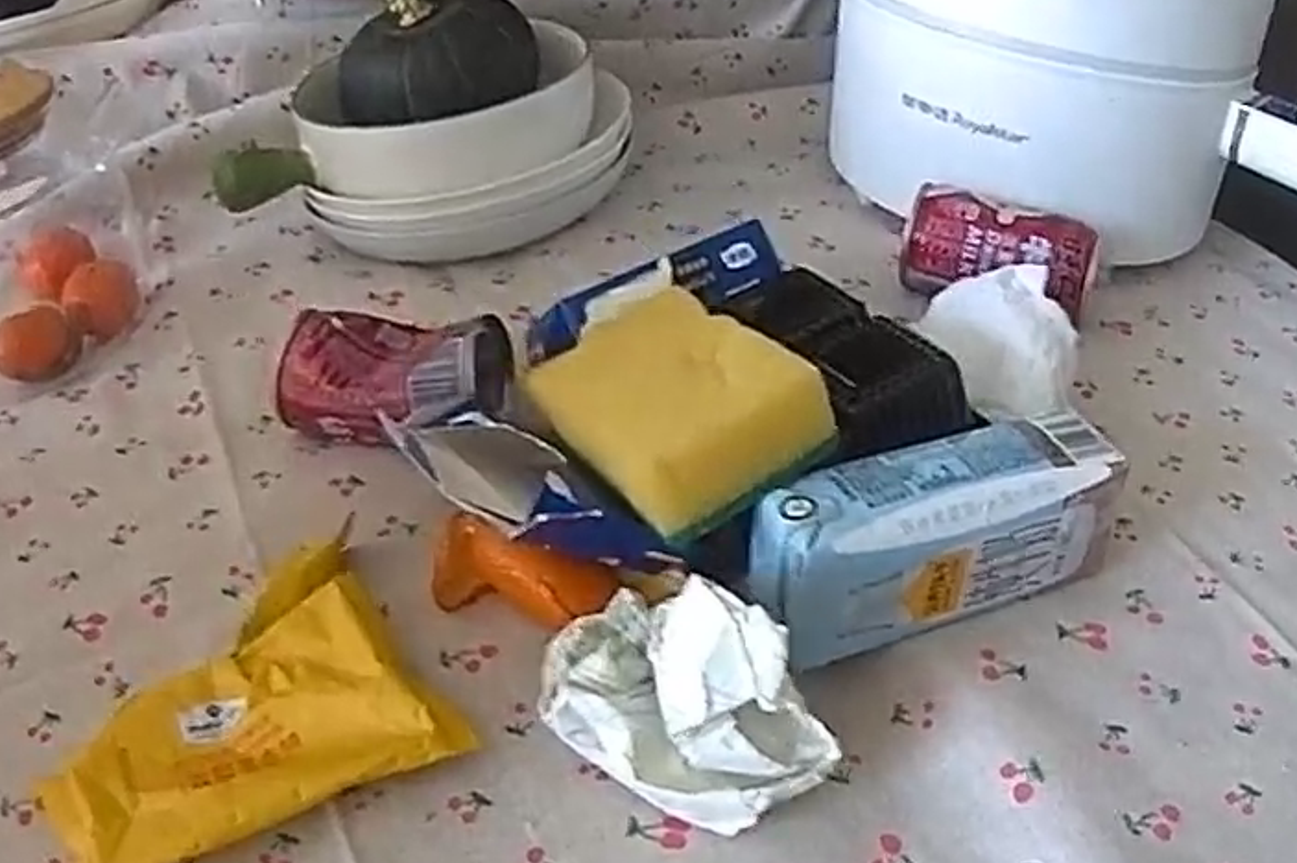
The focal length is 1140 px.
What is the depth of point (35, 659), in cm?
32.9
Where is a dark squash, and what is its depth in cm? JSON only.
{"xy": [445, 50], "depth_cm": 46.8}
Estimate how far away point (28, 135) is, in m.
0.385
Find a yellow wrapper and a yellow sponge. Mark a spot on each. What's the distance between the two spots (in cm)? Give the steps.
Yellow wrapper: at (312, 709), depth ~ 30.7 cm
Yellow sponge: at (690, 408), depth ~ 31.9 cm
Gap in the image plane ~ 13.9 cm
Depth gap = 31.9 - 30.7 = 1.2 cm
Distance = sqrt(gap in the image plane**2 + depth gap**2) = sqrt(13.9**2 + 1.2**2) = 14.0 cm
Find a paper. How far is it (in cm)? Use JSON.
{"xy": [681, 699], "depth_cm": 28.4}
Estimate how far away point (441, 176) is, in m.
0.469
